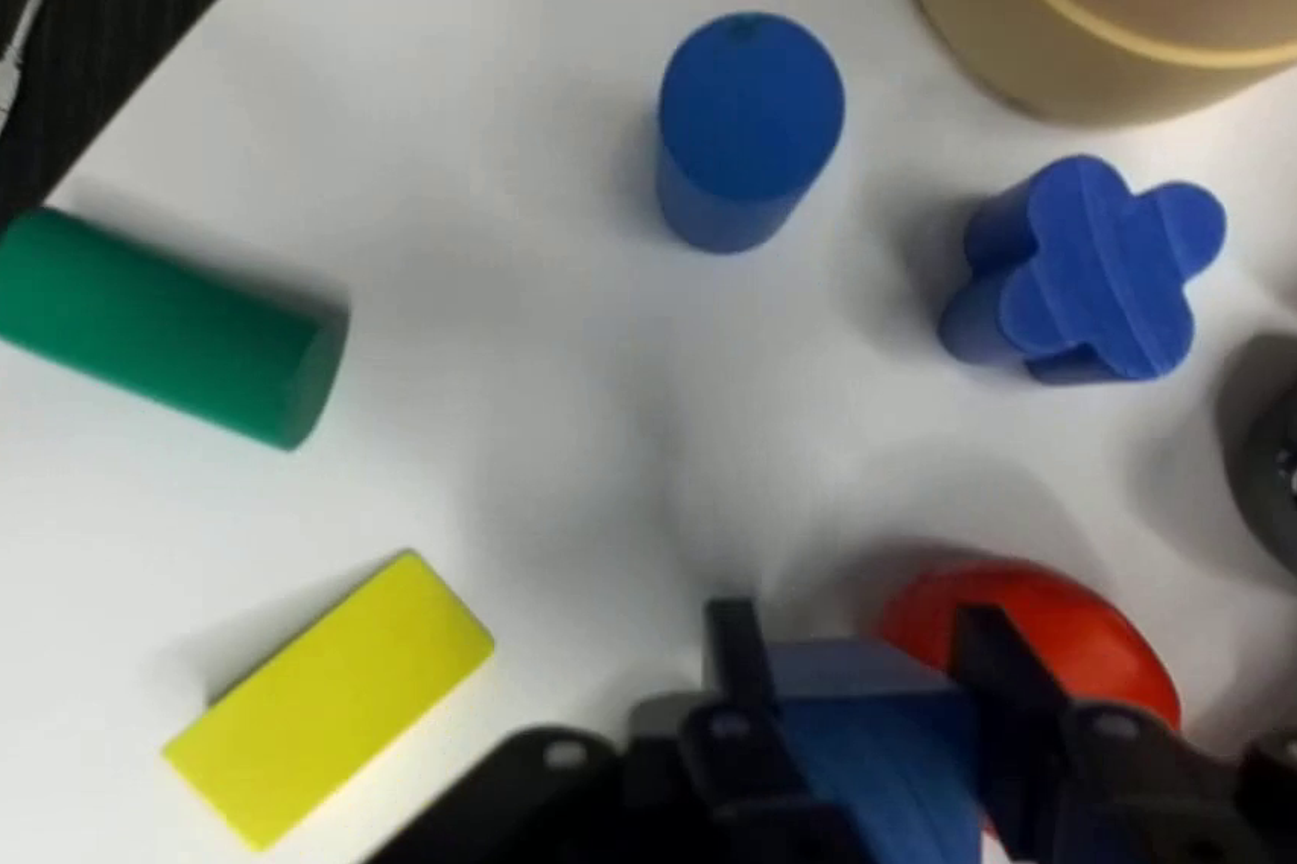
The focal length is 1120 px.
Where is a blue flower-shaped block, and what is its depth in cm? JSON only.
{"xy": [1095, 276], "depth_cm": 19.9}
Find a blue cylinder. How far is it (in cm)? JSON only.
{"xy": [750, 128], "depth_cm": 17.4}
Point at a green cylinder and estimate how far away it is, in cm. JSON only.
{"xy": [160, 326], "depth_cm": 21.8}
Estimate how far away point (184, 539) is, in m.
0.244
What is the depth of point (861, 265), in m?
0.237
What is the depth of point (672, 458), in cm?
24.3
